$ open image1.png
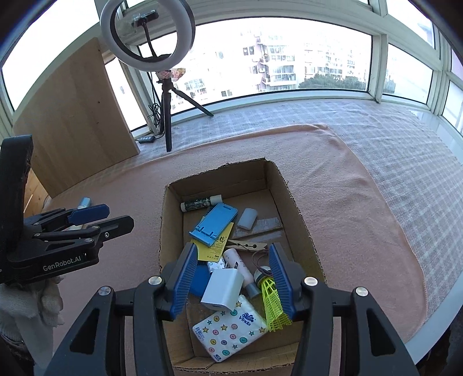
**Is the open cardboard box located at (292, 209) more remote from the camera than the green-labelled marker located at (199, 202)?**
No.

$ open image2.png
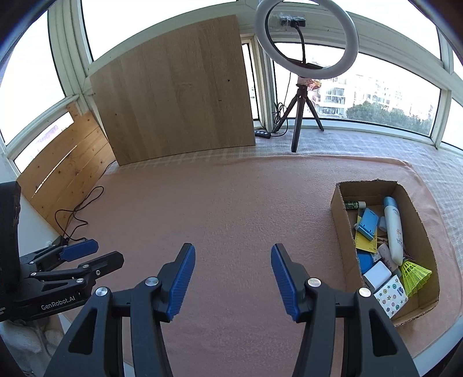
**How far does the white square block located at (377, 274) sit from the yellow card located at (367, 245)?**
Roughly 5.7 cm.

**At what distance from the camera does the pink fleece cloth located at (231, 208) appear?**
Roughly 36.8 cm.

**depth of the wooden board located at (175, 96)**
Roughly 44.0 cm.

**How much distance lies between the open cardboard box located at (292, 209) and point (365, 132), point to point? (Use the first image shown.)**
Roughly 39.4 cm.

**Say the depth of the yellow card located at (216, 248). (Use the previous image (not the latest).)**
Roughly 23.0 cm.

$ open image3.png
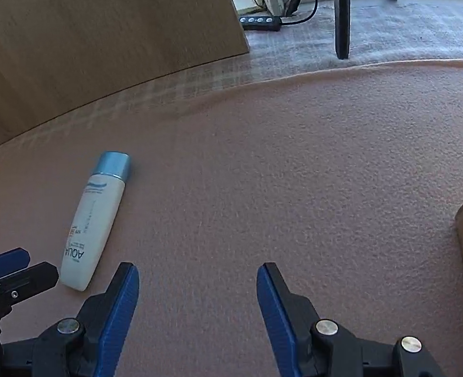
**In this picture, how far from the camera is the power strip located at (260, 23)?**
Roughly 36.1 cm.

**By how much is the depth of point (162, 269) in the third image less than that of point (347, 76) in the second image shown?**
18.3 cm.

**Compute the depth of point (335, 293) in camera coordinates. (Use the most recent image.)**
Roughly 18.6 cm.

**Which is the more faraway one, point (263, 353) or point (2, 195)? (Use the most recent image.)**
Point (2, 195).

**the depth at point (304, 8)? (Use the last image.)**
Roughly 36.6 cm.

